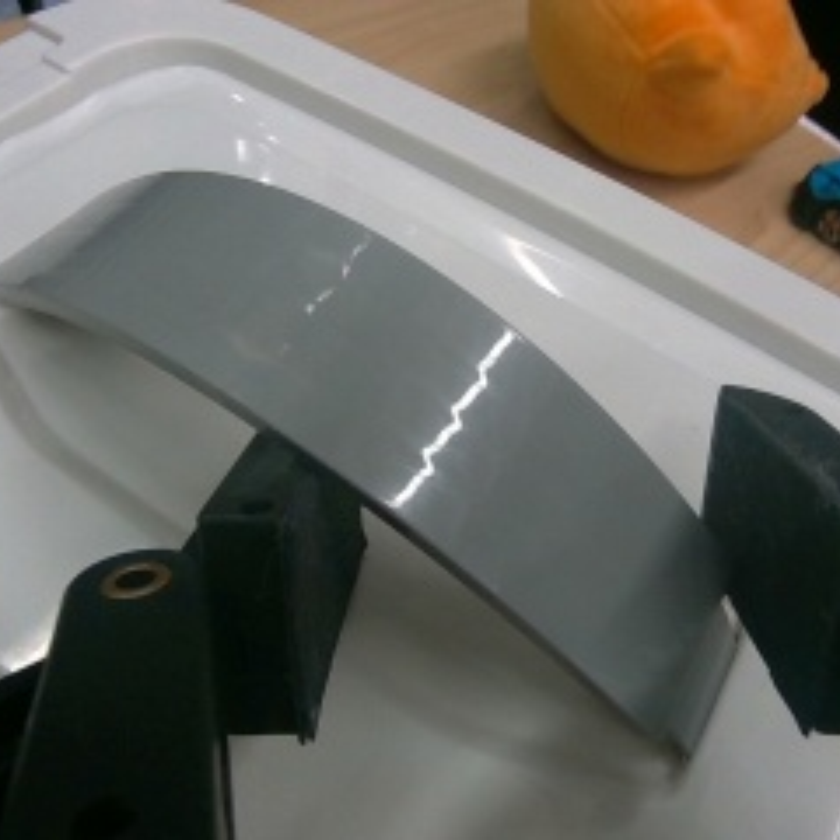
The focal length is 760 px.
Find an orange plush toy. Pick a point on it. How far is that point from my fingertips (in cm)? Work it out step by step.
Where the fingertips would meet: pixel (530, 470), depth ~ 11.4 cm
Orange plush toy: pixel (670, 82), depth ~ 32.9 cm
Forward = object depth - fingertip depth = 32.9 - 11.4 = 21.5 cm
Right of the fingertips ~ 7.9 cm
Down from the fingertips ~ -15.5 cm
Distance = sqrt(forward**2 + right**2 + down**2) = sqrt(21.5**2 + 7.9**2 + (-15.5)**2) = 27.7 cm
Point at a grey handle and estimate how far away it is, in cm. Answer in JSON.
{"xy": [390, 435], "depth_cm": 8.3}
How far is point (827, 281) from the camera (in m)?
0.36
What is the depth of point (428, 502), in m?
0.08
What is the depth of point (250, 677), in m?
0.07
